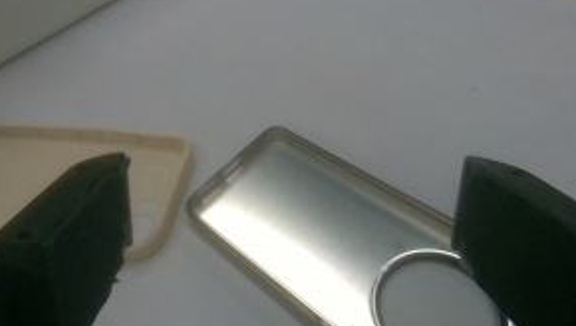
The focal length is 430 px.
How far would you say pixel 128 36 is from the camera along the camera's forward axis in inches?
13.37

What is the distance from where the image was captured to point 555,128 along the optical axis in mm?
240

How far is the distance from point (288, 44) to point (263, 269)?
175mm

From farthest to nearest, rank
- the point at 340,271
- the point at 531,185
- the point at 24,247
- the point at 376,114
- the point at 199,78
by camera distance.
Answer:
the point at 199,78 → the point at 376,114 → the point at 340,271 → the point at 531,185 → the point at 24,247

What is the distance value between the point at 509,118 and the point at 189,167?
181 mm

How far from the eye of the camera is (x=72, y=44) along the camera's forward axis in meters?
0.339

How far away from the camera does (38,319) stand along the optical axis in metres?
0.062

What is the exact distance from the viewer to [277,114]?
0.887 ft

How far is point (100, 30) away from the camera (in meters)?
0.348

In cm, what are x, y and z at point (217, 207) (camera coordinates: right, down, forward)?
(-3.8, 2.4, 23.0)

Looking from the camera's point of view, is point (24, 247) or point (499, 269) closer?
point (24, 247)

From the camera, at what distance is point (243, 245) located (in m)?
0.214

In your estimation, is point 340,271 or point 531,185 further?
point 340,271

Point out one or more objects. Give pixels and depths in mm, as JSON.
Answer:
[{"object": "grey case", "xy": [308, 227], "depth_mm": 217}, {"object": "beige case", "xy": [30, 171], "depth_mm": 254}]

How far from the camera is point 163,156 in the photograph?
10.05 inches

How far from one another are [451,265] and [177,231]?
13.2cm

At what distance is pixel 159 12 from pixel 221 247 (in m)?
0.235

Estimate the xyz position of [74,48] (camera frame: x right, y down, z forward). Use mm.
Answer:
(-174, -93, 335)
